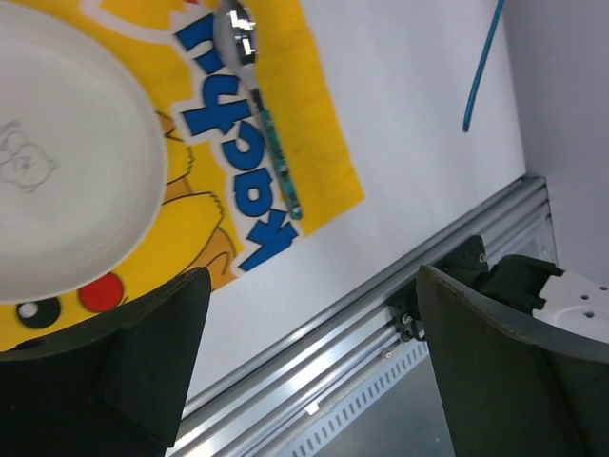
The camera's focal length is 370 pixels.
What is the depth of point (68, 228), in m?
0.285
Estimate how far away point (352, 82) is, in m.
0.420
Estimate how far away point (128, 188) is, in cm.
30.1
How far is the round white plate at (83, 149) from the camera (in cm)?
26.7
